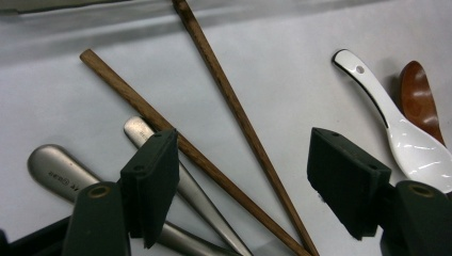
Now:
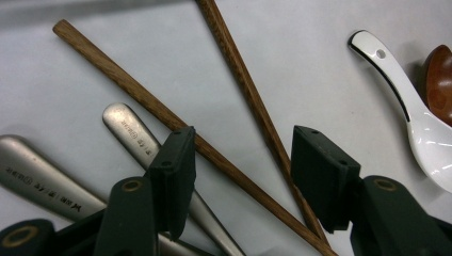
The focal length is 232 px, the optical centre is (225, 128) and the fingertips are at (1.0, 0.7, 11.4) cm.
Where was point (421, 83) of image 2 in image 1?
[397, 94]
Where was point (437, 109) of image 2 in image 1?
[413, 116]
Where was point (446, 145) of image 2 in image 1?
[422, 148]
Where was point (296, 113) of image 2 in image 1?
[288, 122]
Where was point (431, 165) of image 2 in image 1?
[409, 166]
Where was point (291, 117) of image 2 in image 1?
[283, 126]
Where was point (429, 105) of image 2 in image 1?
[405, 113]
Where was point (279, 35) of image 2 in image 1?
[271, 55]
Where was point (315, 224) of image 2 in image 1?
[301, 230]
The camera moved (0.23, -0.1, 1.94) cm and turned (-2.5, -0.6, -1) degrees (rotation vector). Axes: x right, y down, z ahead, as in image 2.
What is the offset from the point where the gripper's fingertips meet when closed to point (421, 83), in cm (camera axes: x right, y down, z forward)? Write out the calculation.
Same point in image 1: (397, 94)
Lens distortion: small
Without the rotation = (397, 94) rotated by (2.5, 0.6, 1) degrees = (403, 86)
Shift in x = 403 − 421 = -18 px
Pixels from centre = 403 − 225 = 178 px
Depth = (focal length × move right − pixels from centre × move ahead) / shift = (232 × 0.23 − 178 × 1.94) / (-18) = (53.36 − 345.32) / (-18) = -291.96 / (-18) = 16.2 cm
Right of the camera = (x − centre x) × depth / focal length = (421 − 225) × 16.2 / 232 = 13.7 cm
Down from the camera = (y − centre y) × depth / focal length = (83 − 128) × 16.2 / 232 = -3.1 cm
Offset = (right, down, depth) − fingertips = (13.7, -3.1, 16.2) − (1.0, 0.7, 11.4) = (12.7, -3.8, 4.8) cm
Between the fingers? no
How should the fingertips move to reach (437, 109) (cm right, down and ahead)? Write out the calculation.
Same point in image 1: (413, 116)
Lens distortion: small
Without the rotation = (413, 116) rotated by (2.5, 0.6, 1) degrees = (418, 109)
Shift in x = 418 − 437 = -19 px
Pixels from centre = 418 − 225 = 193 px
Depth = (focal length × move right − pixels from centre × move ahead) / shift = (232 × 0.23 − 193 × 1.94) / (-19) = (53.36 − 374.42) / (-19) = -321.06 / (-19) = 16.9 cm
Right of the camera ≈ 15.6 cm
Down from the camera ≈ -1.4 cm
Offset = (right, down, depth) − fingertips = (15.6, -1.4, 16.9) − (1.0, 0.7, 11.4) = (14.6, -2.1, 5.5) cm
Between the fingers? no
